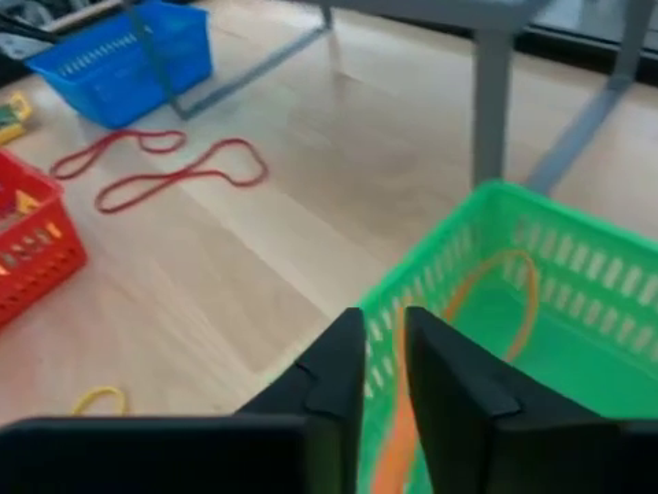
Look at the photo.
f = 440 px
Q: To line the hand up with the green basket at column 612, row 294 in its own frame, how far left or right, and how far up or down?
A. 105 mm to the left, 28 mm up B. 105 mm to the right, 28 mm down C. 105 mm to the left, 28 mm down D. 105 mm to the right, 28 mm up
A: B
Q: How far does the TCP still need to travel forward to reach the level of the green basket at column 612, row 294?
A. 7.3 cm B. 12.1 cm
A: A
